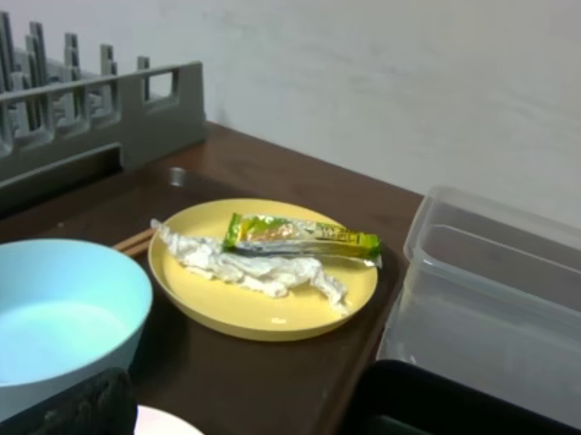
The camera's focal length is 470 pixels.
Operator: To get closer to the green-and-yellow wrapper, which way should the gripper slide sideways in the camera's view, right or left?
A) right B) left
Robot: B)
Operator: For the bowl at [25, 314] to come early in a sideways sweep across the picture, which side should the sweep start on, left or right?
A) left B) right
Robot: A)
